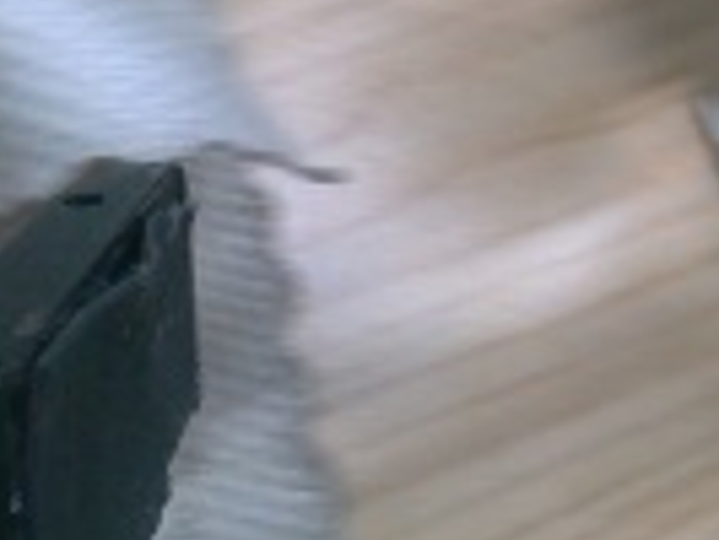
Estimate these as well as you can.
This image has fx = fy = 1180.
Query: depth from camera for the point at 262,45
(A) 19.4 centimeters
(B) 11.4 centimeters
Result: A
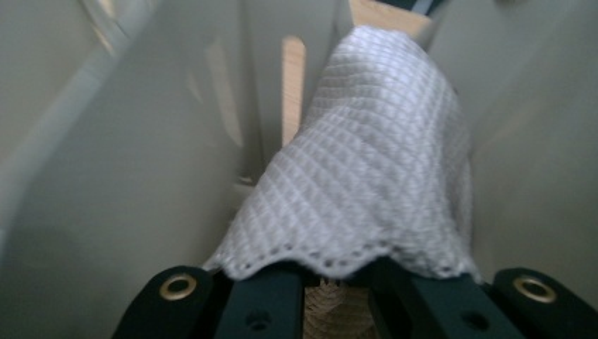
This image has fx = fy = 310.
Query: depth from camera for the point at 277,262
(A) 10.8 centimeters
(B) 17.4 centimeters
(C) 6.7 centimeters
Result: C
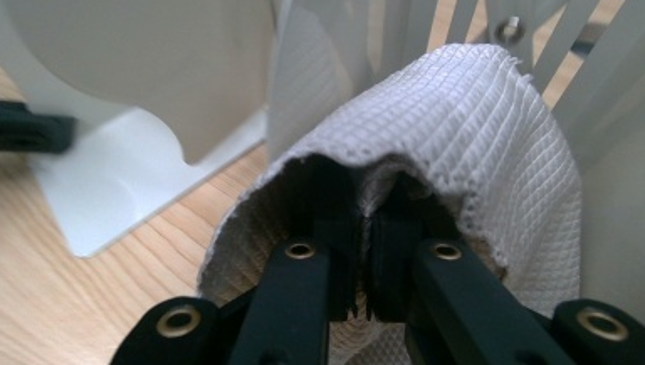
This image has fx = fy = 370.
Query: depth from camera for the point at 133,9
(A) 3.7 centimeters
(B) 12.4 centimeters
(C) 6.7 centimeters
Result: B
